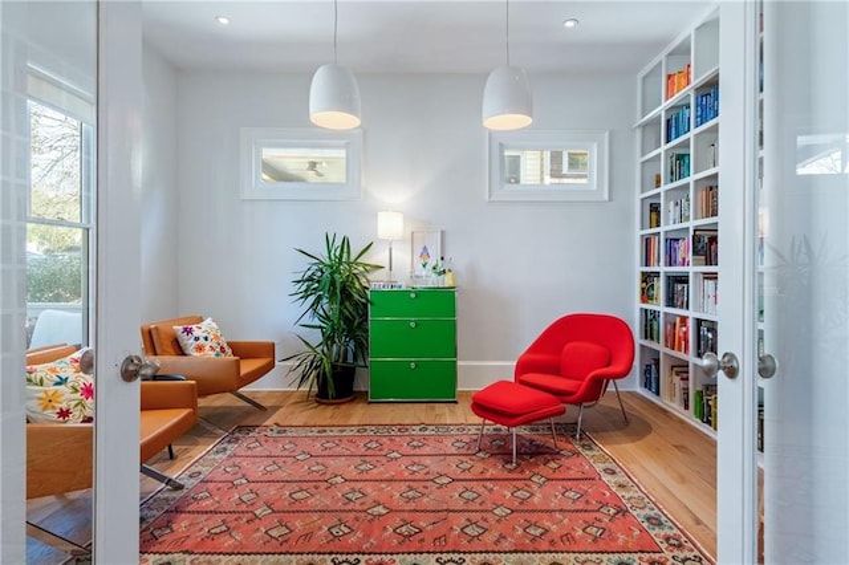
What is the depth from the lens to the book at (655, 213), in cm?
398.0
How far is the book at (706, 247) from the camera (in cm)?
324.0
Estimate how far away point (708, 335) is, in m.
3.223
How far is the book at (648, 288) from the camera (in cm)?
405.5
